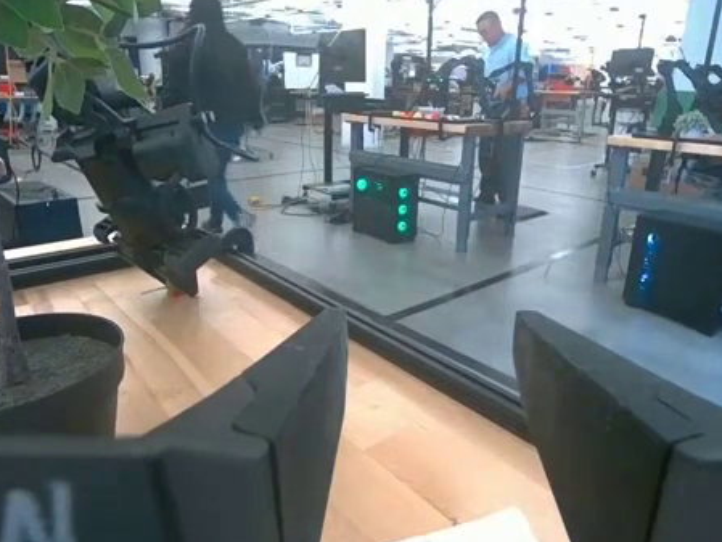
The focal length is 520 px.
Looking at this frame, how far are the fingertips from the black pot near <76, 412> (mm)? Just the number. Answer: 269
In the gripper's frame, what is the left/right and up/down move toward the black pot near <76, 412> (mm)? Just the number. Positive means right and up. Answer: (-183, -130)
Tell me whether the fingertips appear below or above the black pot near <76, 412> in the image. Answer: above
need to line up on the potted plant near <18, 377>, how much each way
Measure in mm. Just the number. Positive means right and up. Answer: (-227, -120)
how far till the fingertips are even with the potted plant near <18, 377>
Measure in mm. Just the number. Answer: 167
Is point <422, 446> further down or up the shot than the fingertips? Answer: down
